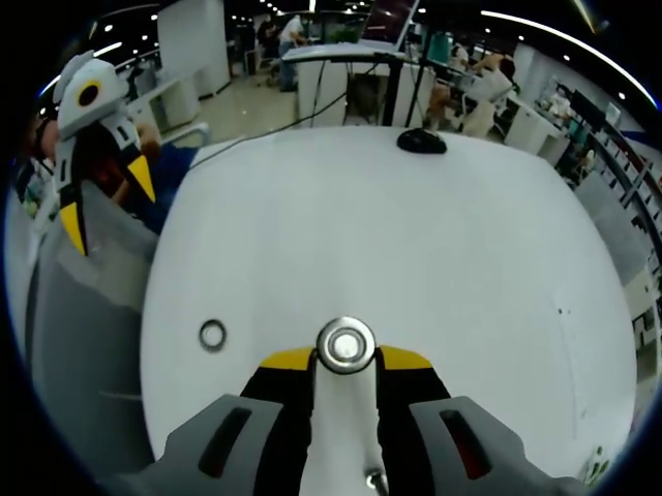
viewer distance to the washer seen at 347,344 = 5.0 inches
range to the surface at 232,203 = 11.2 inches
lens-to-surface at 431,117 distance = 66.0 inches
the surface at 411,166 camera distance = 13.6 inches
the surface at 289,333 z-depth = 7.7 inches
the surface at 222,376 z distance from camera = 6.5 inches
